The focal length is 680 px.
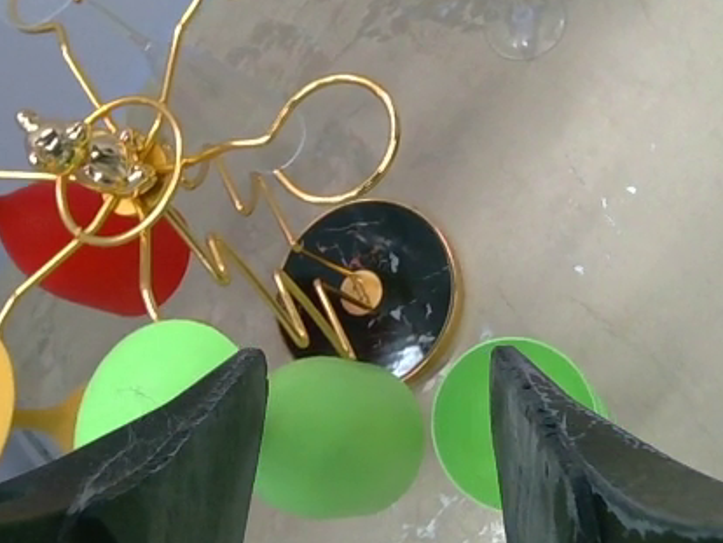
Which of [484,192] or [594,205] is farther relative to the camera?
[484,192]

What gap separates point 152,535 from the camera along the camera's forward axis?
0.279 ft

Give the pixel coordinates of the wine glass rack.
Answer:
(109, 163)

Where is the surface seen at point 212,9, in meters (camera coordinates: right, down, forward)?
(-0.153, -0.269, 0.700)

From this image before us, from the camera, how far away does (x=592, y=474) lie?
0.257 ft

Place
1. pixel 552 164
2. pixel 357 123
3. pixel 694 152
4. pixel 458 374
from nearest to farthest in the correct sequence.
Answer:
pixel 458 374 → pixel 694 152 → pixel 552 164 → pixel 357 123

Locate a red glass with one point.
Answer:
(91, 262)

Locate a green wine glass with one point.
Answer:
[344,442]

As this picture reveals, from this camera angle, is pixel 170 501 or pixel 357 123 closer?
pixel 170 501

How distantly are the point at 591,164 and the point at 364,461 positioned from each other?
311 mm

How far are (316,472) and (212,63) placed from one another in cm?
50.0

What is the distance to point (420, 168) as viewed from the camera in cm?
56.6

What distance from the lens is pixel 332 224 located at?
0.562m

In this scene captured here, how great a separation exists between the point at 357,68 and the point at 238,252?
0.197m

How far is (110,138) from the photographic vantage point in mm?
285

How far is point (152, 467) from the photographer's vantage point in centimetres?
8.6

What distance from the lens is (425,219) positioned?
1.745 ft

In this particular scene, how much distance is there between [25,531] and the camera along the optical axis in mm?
58

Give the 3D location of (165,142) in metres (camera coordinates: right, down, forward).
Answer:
(-0.084, -0.056, 0.298)

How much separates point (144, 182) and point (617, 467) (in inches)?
9.64
